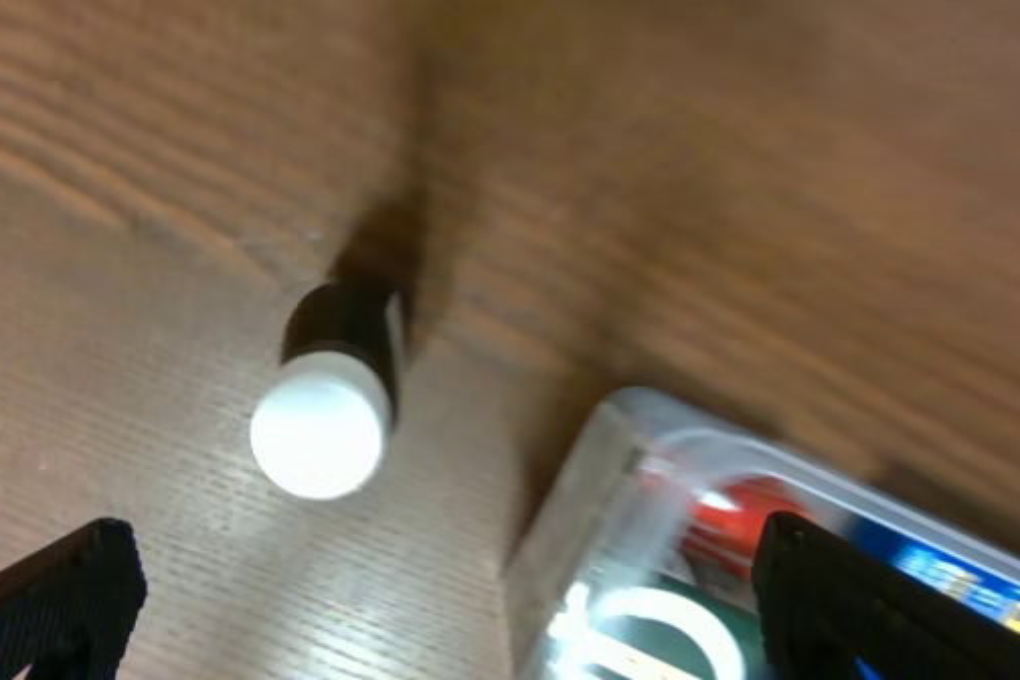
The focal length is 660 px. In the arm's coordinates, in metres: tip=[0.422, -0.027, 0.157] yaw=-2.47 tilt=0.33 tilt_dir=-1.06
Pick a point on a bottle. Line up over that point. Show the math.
Bottle: at (330, 403)
Where the gripper would land: (405, 350)
Offset right in the image ≈ -0.018 m
Offset up in the image ≈ 0.008 m, after correcting for the viewing angle (in raw pixels, the point is below the landing spot)
Image right, in the arm's axes = (cos(yaw), sin(yaw)) = (cos(-2.47), sin(-2.47)) = (-0.783, -0.622)
Image up, in the arm's axes = (-sin(yaw), cos(yaw)) = (0.622, -0.783)
Move = offset right × image right + offset up × image up = -0.018 × (-0.783, -0.622) + 0.008 × (0.622, -0.783) = (0.019, 0.005) m
New position = tip + move = (0.422, -0.027) + (0.019, 0.005) = (0.441, -0.022) m
Distance to move = √(0.019² + 0.005²) = 0.01965 m
Lined up to begin with (within 0.02 m)? 0.01965 < 0.02, so yes
